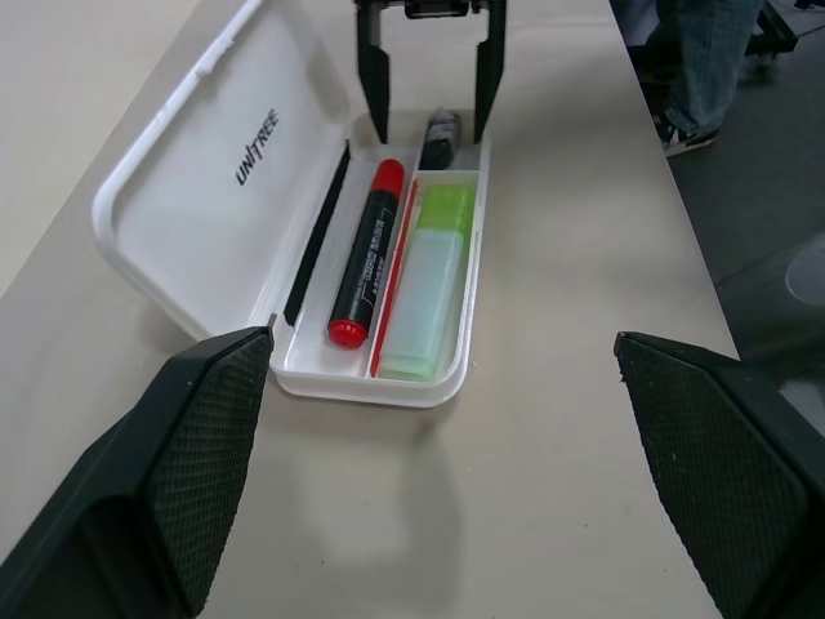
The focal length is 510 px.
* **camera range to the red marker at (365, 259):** 23.8cm
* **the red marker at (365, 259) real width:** 1.6cm
